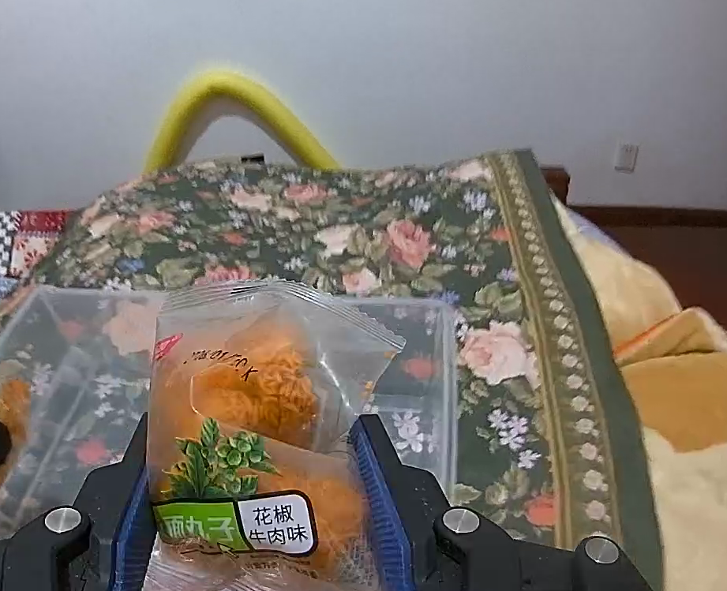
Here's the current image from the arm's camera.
Report the depth value at the point at (24, 172). -> 50.0 in
Report the depth value at the point at (66, 214). -> 29.0 in
Report the depth value at the point at (269, 247). -> 17.9 in
